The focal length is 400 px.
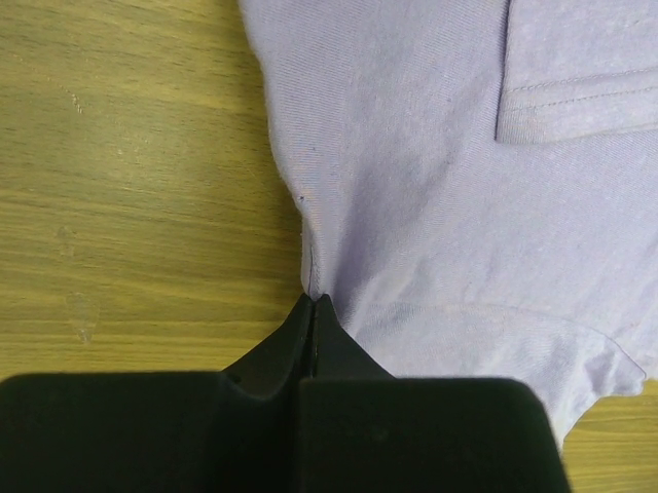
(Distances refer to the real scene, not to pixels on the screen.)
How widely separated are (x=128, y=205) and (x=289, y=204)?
0.055 metres

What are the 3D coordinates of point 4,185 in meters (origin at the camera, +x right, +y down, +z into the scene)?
(-0.104, -0.021, 0.126)

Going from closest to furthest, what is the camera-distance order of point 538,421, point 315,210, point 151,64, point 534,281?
point 538,421 → point 151,64 → point 315,210 → point 534,281

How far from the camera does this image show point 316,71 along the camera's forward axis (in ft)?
0.402

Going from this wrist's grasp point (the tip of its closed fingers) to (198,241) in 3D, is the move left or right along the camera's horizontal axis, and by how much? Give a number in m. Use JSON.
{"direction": "left", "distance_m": 0.042}

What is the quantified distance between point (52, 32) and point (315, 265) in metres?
0.104

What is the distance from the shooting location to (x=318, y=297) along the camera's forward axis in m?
0.146

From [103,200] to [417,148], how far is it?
0.357ft

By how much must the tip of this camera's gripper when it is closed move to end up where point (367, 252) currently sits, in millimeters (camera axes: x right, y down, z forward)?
(20, -18, 8)

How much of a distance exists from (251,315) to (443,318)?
0.281 feet

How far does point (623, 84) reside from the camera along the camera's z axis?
139 millimetres

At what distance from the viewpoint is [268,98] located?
124 millimetres

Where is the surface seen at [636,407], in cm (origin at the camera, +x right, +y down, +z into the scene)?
(20.0, 10.2, 26.1)

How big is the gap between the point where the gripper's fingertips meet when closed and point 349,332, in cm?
3.4

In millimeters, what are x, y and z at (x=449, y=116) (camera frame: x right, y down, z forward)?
(40, -46, 137)

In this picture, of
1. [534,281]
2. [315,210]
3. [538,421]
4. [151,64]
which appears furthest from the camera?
[534,281]

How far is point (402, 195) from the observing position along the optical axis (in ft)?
0.490

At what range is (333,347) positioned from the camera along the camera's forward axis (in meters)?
0.092

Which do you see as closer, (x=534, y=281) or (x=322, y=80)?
(x=322, y=80)

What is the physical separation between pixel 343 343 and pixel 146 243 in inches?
3.49

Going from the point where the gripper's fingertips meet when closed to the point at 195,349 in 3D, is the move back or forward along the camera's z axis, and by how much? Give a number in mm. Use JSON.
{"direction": "forward", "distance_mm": 24}

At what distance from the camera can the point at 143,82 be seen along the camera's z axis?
0.388 ft

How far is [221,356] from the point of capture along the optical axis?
0.583 ft

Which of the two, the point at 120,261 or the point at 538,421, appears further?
the point at 120,261

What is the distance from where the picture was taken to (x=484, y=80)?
132mm

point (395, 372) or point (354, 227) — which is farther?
point (395, 372)

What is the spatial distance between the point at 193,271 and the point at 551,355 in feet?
0.601
